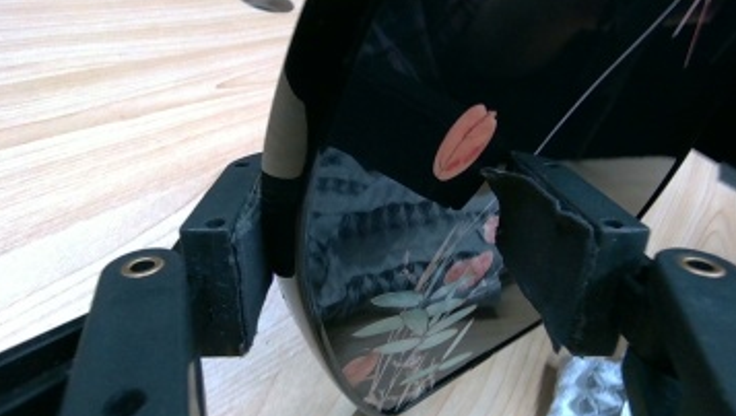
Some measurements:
Query: Say the depth of the point at (85,250). (Unit: meters) Format: JSON
Result: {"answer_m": 0.168}
Query: Say the depth of the point at (396,5). (Unit: meters) Format: JSON
Result: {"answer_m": 0.062}
Query: Say the depth of the point at (345,312). (Unit: meters) Format: JSON
Result: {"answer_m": 0.098}
Query: Say the depth of the point at (370,215). (Unit: meters) Format: JSON
Result: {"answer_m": 0.087}
Query: Say the depth of the point at (229,66). (Unit: meters) Format: JSON
Result: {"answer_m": 0.291}
Query: Say the depth of the point at (21,7). (Unit: meters) Format: JSON
Result: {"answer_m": 0.264}
